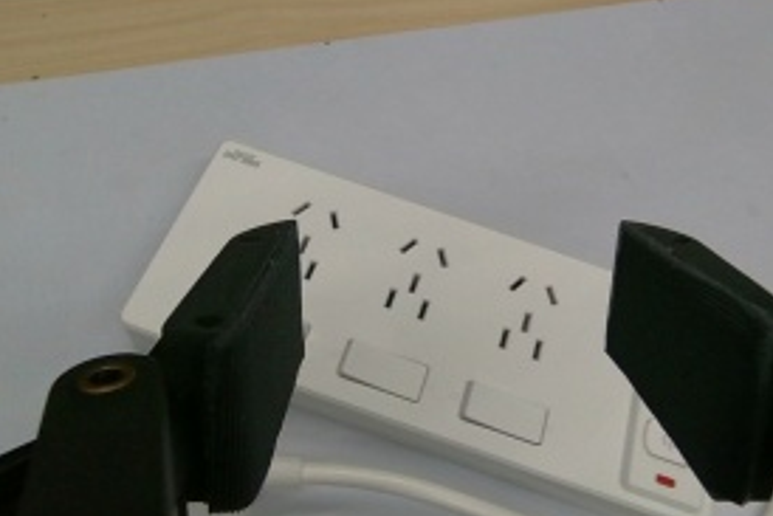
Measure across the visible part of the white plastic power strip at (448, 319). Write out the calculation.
Real span ≈ 8.6 cm
Edges: (407, 440), (481, 227)
Apparent span = √((481 - 407)² + (440 - 227)²) = 225 px
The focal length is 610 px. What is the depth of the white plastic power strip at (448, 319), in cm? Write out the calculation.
Depth = focal length × real span / apparent span = 610 × 8.6 / 225 = 23.3 cm
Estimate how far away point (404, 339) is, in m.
0.217
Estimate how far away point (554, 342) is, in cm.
22.3
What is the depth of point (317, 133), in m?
0.282
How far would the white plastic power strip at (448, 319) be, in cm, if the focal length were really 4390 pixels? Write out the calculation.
Depth = focal length × real span / apparent span = 4390 × 8.6 / 225 = 167.8 cm
